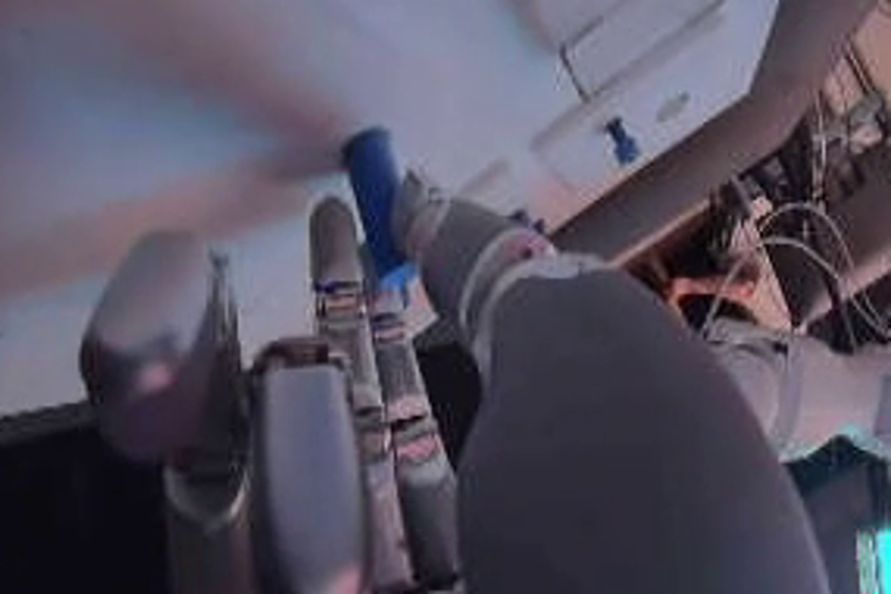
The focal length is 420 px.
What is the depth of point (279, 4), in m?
0.080
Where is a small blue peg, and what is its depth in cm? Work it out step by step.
Position in the image: (373, 189)
Edges: (363, 133), (403, 281)
Size in pixels = √((403 - 363)² + (281 - 133)²) = 153 px
Actual size ≈ 4.3 cm
Distance = focal length × actual size / size in pixels = 420 × 4.3 / 153 = 11.8 cm
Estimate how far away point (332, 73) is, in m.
0.107
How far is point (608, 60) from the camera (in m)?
0.139
